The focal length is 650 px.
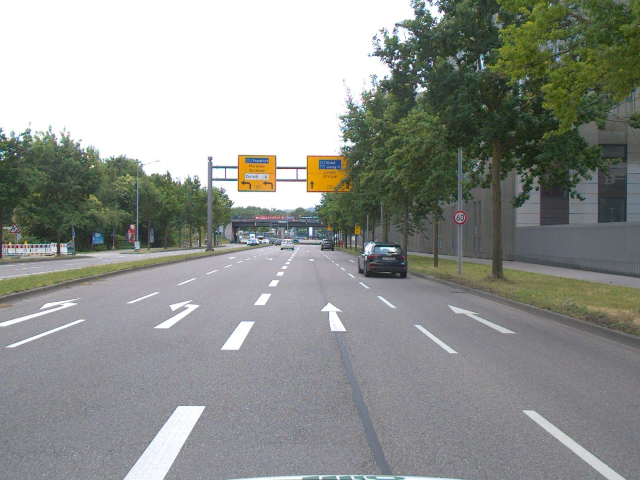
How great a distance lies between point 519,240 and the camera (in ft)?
132

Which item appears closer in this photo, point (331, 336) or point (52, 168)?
point (331, 336)

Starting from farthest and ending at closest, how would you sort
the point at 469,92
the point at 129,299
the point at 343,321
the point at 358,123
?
the point at 358,123 > the point at 469,92 > the point at 129,299 > the point at 343,321

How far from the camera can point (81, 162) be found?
52.1 meters

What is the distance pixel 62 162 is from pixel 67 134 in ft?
9.32

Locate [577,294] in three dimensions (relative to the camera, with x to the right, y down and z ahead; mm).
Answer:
(6786, 1377, 17048)

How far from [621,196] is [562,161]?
66.9ft

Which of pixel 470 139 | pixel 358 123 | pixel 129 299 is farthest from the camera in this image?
pixel 358 123

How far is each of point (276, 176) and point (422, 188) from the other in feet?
81.7

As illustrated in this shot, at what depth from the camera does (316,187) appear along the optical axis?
54694mm

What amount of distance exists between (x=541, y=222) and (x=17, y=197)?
33369 millimetres

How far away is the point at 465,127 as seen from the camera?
2330 centimetres

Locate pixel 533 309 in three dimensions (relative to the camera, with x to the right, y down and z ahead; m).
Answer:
(4.75, 1.47, 14.41)

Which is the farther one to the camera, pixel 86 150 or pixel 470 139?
pixel 86 150

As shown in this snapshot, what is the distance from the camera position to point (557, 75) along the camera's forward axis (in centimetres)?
1315

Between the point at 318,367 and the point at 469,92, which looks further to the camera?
the point at 469,92

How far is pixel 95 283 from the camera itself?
19.9 m

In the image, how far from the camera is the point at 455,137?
24444 mm

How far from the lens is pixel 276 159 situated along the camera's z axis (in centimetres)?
5700

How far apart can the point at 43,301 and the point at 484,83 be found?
13527 mm

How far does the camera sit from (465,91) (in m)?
20.0

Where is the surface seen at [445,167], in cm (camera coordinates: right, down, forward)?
(594, -327, 3046)

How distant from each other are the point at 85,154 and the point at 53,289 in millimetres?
38436
